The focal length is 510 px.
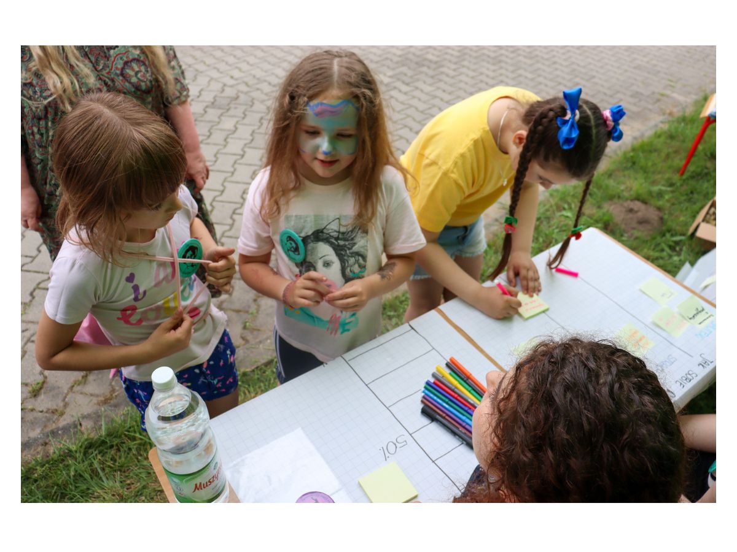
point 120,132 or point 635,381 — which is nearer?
point 635,381

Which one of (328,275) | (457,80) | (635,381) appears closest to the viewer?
(635,381)

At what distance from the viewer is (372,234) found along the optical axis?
1.55 m

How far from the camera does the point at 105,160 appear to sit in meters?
1.08

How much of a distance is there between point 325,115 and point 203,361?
0.85 m

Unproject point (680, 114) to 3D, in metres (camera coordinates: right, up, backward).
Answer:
(3.20, 1.66, -5.20)

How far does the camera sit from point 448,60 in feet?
19.6

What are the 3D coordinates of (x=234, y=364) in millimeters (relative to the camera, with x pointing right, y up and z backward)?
(-467, -307, -1762)

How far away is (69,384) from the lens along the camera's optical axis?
2.57 meters

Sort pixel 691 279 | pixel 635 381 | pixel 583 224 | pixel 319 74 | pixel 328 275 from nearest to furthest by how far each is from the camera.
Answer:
pixel 635 381 < pixel 319 74 < pixel 328 275 < pixel 691 279 < pixel 583 224

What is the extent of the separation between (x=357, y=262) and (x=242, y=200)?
2.46 metres

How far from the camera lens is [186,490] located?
3.52ft

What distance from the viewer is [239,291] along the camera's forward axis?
3168 millimetres

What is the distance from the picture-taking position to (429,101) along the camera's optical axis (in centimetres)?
511

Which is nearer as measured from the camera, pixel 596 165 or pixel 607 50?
pixel 596 165

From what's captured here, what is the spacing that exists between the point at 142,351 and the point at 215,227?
232 cm

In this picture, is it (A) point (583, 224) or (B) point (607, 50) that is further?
(B) point (607, 50)

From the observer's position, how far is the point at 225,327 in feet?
5.62

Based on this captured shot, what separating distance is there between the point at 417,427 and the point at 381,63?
5269 mm

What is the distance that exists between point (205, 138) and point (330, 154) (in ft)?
11.4

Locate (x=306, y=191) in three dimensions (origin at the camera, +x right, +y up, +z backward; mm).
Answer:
(-183, 247, -1481)

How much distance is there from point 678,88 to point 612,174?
238cm

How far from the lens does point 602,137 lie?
1.62m
